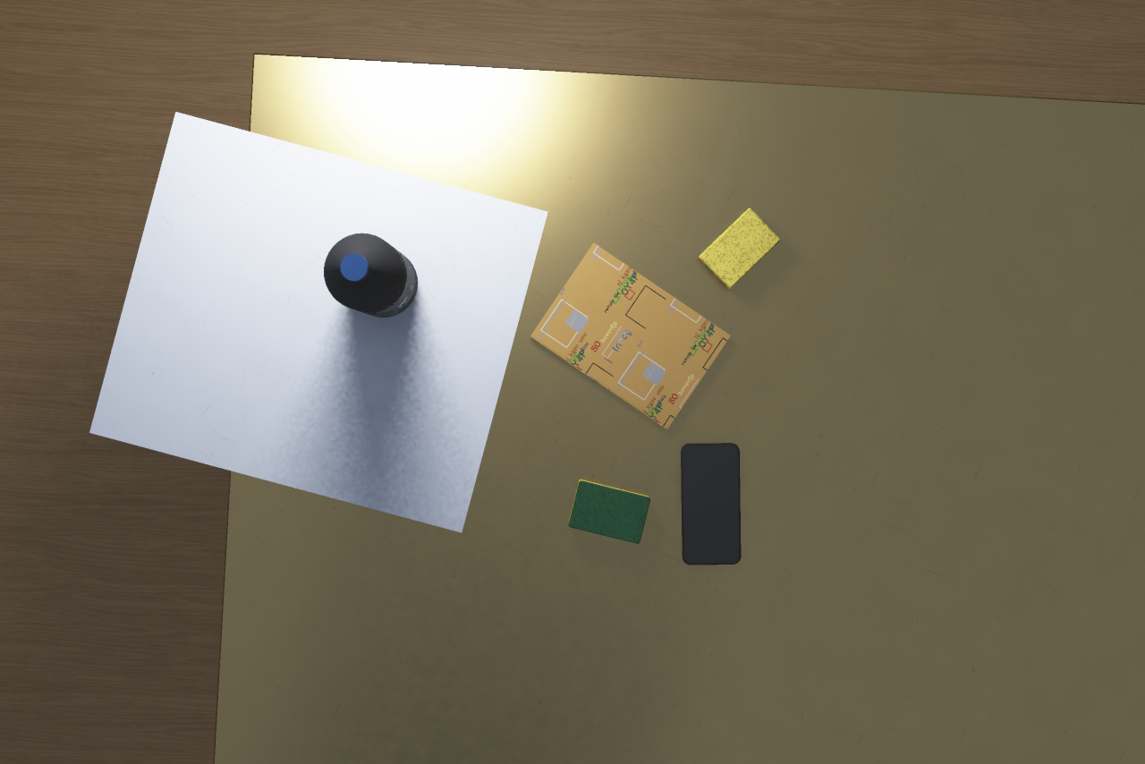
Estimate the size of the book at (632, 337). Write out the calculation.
Physical size ≈ 20.9 cm
Opposite edges: (561, 289), (698, 382)
Apparent size = sqrt((698 - 561)^2 + (382 - 289)^2) = 166 px
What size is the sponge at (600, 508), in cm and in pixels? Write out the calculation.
Physical size ≈ 9.2 cm
Opposite edges: (573, 502), (644, 520)
Apparent size = sqrt((644 - 573)^2 + (520 - 502)^2) = 73 px
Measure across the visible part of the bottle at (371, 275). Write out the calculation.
Physical size ≈ 8.5 cm
Opposite edges: (349, 307), (392, 246)
Apparent size = sqrt((392 - 349)^2 + (307 - 246)^2) = 75 px
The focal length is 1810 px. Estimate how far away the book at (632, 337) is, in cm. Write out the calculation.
Distance = focal length * physical size / apparent size = 1810 * 20.9 / 166 = 227.9 cm
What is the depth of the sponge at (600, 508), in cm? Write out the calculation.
Distance = focal length * physical size / apparent size = 1810 * 9.2 / 73 = 228.1 cm
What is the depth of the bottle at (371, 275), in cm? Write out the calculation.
Distance = focal length * physical size / apparent size = 1810 * 8.5 / 75 = 205.1 cm
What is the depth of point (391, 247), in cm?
206.4
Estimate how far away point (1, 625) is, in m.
3.188
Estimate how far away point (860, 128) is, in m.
2.298
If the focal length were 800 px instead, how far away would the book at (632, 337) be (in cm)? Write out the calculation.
Distance = focal length * physical size / apparent size = 800 * 20.9 / 166 = 100.7 cm
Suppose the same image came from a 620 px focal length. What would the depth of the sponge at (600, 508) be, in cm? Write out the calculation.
Distance = focal length * physical size / apparent size = 620 * 9.2 / 73 = 78.1 cm
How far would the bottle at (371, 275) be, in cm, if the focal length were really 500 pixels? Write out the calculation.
Distance = focal length * physical size / apparent size = 500 * 8.5 / 75 = 56.7 cm
